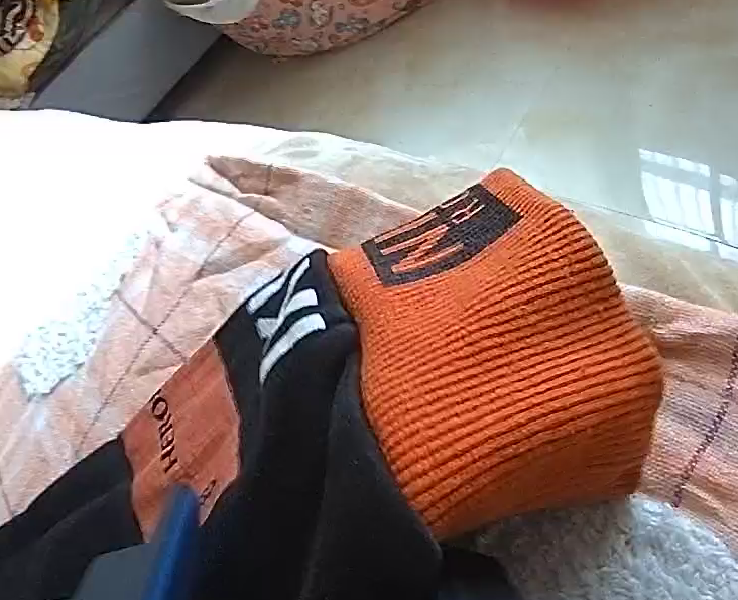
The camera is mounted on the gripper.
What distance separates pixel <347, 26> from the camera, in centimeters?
Roughly 118.1 centimeters.

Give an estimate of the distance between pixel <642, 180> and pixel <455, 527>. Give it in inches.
Roughly 30.7 inches.

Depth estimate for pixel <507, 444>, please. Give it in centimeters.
Roughly 8.5 centimeters.

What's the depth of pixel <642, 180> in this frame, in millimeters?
Roughly 754 millimeters.

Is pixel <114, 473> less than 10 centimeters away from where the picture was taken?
No.

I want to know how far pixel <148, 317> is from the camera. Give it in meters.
Roughly 0.198 meters.

